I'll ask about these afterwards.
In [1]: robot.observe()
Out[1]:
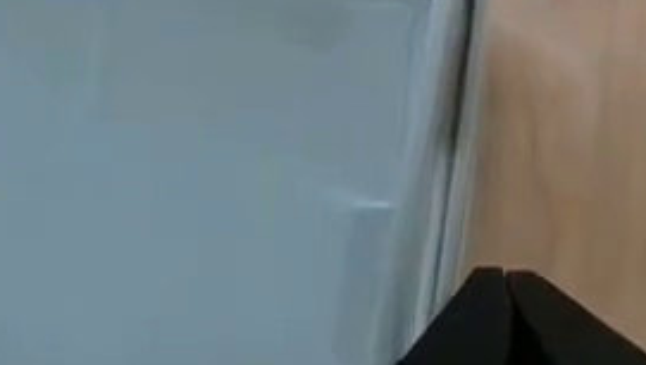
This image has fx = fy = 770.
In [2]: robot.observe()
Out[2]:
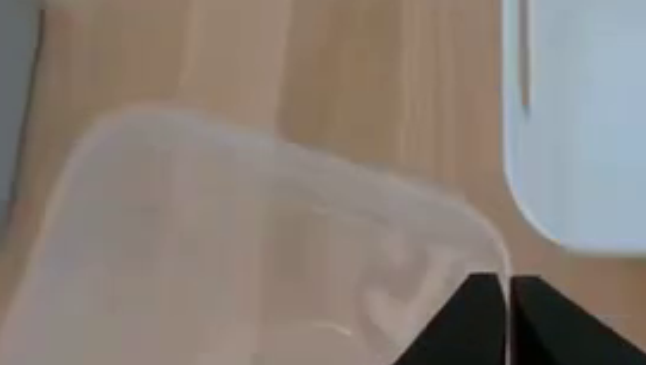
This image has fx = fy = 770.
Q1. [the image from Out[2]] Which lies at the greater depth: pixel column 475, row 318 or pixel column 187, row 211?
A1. pixel column 187, row 211

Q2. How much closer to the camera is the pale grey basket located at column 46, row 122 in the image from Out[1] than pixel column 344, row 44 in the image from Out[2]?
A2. 12.4 cm

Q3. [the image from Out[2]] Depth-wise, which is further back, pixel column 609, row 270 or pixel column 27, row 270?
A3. pixel column 27, row 270

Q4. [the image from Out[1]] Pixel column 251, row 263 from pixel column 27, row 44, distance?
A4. approximately 7.1 cm

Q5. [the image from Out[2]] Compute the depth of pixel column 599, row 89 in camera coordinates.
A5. approximately 26.4 cm

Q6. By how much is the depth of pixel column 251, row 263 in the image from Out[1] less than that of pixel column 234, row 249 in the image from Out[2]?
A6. 13.6 cm

